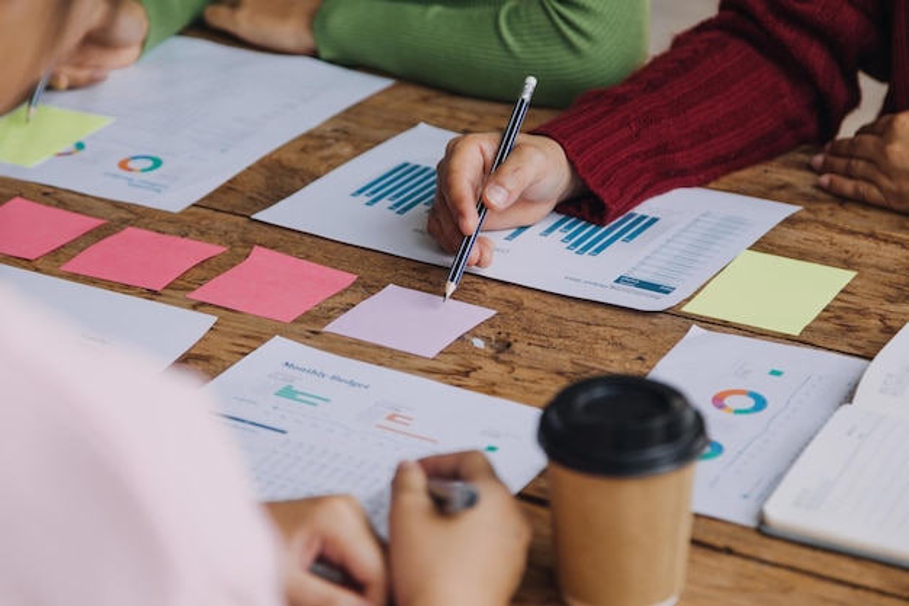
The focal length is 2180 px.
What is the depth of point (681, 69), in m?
1.541
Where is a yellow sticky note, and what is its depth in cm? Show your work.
Location: (770, 292)
Edges: (683, 308), (848, 282)
Size in pixels = √((848 − 683)² + (308 − 282)²) = 167 px
Physical size ≈ 10.1 cm
Distance = focal length × physical size ÷ size in pixels = 2180 × 10.1 ÷ 167 = 131.8 cm
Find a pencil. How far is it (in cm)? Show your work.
Location: (495, 163)
Edges: (446, 300), (530, 76)
Size in pixels = √((530 − 446)² + (300 − 76)²) = 239 px
Physical size ≈ 15.0 cm
Distance = focal length × physical size ÷ size in pixels = 2180 × 15.0 ÷ 239 = 136.8 cm
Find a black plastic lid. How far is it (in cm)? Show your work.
Location: (622, 427)
Edges: (540, 425), (704, 430)
Size in pixels = √((704 − 540)² + (430 − 425)²) = 164 px
Physical size ≈ 7.6 cm
Distance = focal length × physical size ÷ size in pixels = 2180 × 7.6 ÷ 164 = 101.0 cm
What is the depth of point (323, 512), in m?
1.055
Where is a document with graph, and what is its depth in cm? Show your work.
Location: (545, 247)
Edges: (253, 217), (797, 208)
Size in pixels = √((797 − 253)² + (217 − 208)²) = 544 px
Physical size ≈ 35.2 cm
Distance = focal length × physical size ÷ size in pixels = 2180 × 35.2 ÷ 544 = 141.1 cm
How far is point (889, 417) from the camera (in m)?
1.168
